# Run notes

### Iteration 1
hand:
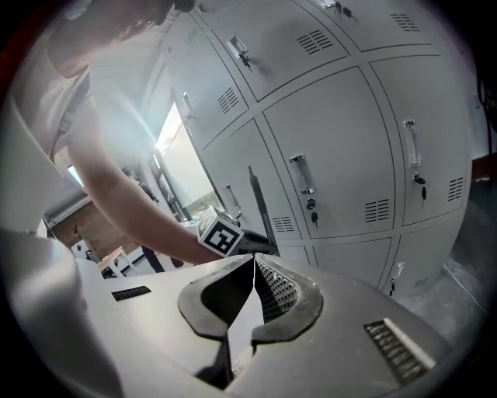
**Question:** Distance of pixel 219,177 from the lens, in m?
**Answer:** 0.46


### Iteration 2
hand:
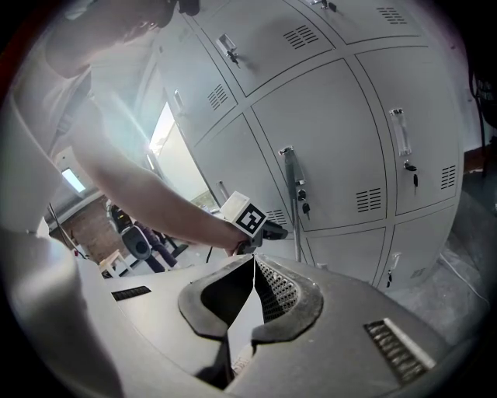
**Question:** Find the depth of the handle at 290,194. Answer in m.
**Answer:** 0.32

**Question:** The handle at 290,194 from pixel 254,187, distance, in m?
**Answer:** 0.12

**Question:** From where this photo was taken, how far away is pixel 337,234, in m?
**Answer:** 0.31

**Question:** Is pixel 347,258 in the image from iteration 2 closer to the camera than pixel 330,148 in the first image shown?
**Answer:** No.

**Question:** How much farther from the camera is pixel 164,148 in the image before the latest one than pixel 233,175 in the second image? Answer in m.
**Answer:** 1.81

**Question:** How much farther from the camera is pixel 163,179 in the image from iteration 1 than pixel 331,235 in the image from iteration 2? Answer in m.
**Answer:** 2.66

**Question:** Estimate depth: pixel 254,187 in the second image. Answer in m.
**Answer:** 0.38

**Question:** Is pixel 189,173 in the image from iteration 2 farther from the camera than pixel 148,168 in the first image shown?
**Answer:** No.

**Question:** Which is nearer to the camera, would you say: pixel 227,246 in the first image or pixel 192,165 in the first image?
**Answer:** pixel 227,246 in the first image

